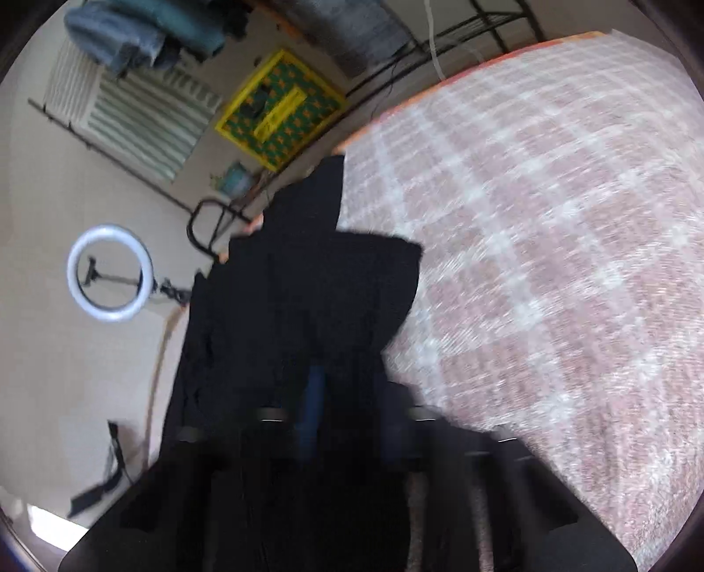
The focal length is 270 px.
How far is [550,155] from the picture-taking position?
0.330 feet

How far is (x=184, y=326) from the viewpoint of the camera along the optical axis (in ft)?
1.566

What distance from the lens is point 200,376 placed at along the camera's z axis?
0.839 feet

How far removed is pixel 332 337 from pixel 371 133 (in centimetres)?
22.2

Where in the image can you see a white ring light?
(110,273)

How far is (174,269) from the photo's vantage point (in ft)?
6.019

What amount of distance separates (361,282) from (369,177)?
0.341ft

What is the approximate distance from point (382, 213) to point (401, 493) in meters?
0.158

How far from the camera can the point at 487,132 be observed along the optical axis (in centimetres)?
14.0

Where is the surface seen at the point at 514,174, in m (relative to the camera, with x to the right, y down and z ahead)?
(0.089, -0.062, 0.114)

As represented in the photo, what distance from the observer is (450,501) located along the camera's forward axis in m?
0.042

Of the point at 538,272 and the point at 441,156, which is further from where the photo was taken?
the point at 441,156

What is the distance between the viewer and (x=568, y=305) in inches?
2.91

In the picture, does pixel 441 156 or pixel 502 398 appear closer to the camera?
pixel 502 398

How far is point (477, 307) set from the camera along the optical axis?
101mm

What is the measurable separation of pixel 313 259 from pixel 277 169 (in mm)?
752

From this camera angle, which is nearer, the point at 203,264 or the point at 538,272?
the point at 538,272

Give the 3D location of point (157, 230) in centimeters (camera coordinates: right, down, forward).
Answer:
(-132.1, -42.6, 150.3)

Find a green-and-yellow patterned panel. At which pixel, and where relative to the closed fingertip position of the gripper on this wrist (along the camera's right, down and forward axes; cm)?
(282, 110), offset (-19.0, -56.3, 51.2)
